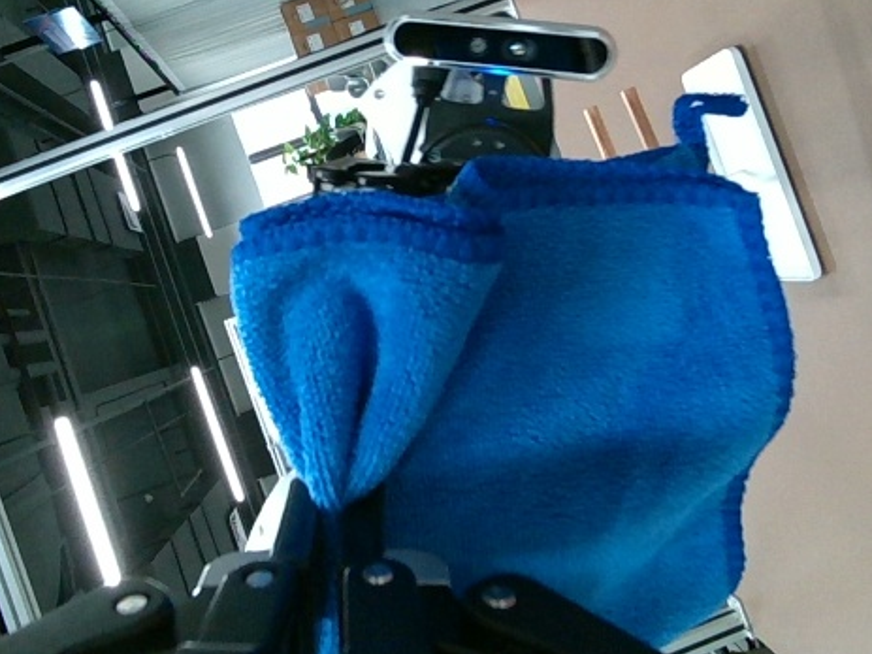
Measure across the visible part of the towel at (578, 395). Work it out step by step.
Real size ≈ 10.4 cm
Edge pixels: (298, 472), (790, 338)
Size in pixels = sqrt((790 - 298)^2 + (472 - 338)^2) = 510 px
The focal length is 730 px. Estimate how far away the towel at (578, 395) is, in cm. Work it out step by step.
Distance = focal length * real size / size in pixels = 730 * 10.4 / 510 = 14.9 cm
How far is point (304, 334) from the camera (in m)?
0.140
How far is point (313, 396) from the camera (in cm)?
13.9
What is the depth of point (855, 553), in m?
0.739
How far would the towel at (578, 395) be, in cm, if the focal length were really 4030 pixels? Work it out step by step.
Distance = focal length * real size / size in pixels = 4030 * 10.4 / 510 = 82.2 cm
